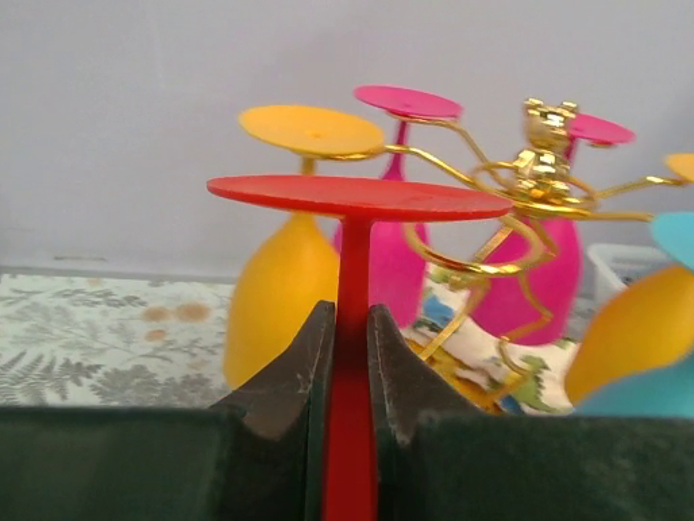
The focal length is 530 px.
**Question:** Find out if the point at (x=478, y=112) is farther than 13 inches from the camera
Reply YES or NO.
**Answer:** YES.

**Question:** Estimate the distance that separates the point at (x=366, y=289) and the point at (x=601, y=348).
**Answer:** I'd say 9.9 inches.

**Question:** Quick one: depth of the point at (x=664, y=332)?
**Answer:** The depth is 11.7 inches.

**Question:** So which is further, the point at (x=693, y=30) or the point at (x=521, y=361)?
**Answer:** The farther one is the point at (x=693, y=30).

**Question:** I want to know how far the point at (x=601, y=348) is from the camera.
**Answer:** It's 12.8 inches away.

